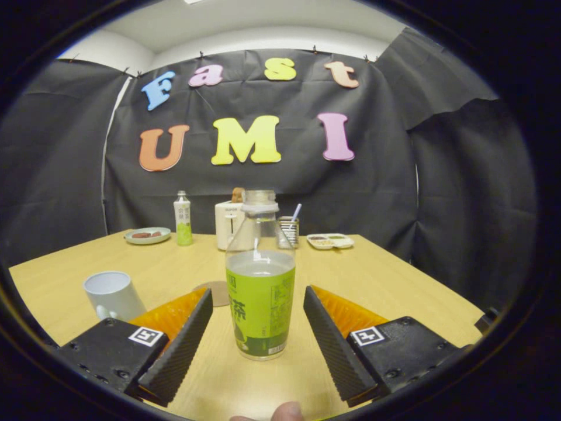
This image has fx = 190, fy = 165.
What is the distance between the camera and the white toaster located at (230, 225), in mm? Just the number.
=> 556
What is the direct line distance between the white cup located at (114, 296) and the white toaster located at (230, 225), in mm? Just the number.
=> 437
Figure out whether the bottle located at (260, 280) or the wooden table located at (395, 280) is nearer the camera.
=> bottle
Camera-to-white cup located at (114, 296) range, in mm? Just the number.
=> 125
